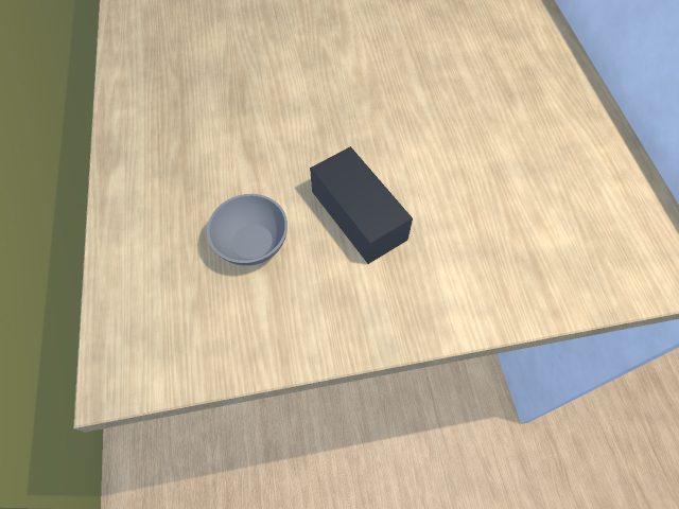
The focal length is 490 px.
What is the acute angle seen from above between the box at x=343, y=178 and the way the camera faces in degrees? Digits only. 32
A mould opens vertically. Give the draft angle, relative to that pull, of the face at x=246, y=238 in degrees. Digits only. 90
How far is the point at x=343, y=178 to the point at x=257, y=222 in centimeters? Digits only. 11.9
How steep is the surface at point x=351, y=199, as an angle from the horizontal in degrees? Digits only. 0
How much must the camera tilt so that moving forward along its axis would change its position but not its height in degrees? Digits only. 62
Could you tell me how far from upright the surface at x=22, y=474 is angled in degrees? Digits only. 0
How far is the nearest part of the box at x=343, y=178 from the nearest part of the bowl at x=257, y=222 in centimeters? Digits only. 5.3
